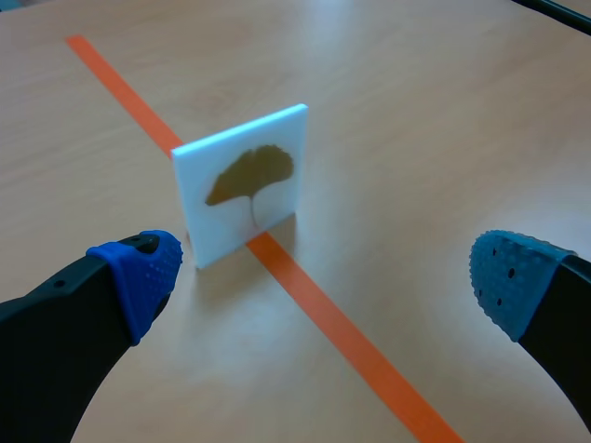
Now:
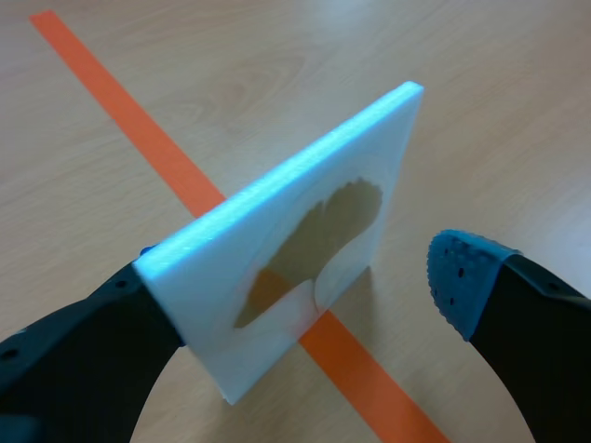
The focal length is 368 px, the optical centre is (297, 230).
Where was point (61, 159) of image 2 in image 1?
[95, 139]
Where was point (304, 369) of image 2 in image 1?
[251, 264]
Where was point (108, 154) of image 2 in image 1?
[128, 137]
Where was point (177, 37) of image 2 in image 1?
[175, 61]
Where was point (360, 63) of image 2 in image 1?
[304, 88]
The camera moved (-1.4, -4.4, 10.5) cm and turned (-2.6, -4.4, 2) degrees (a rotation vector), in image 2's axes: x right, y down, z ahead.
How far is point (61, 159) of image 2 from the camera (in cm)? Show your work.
Match in image 1: (95, 139)
Lens distortion: small
Without the rotation = (95, 139) rotated by (2.6, 4.4, -2) degrees = (125, 131)
Disparity in x = 125 − 61 = 64 px
Pixels from centre = 125 − 297 = -172 px
Depth = (focal length × move right − pixels from centre × move ahead) / disparity = (368 × (-1.4) − (-172) × 10.5) / 64 = (-515.2 − (-1806)) / 64 = 1290.8 / 64 = 20.2 cm
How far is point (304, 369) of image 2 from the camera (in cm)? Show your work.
Match in image 1: (251, 264)
Lens distortion: small
Without the rotation = (251, 264) rotated by (2.6, 4.4, -2) degrees = (280, 248)
Disparity in y = 248 − 369 = -121 px
Pixels from centre = 248 − 230 = 18 px
Depth = (focal length × move down − pixels from centre × move ahead) / disparity = (368 × (-4.4) − 18 × 10.5) / (-121) = (-1619.2 − 189) / (-121) = -1808.2 / (-121) = 14.9 cm
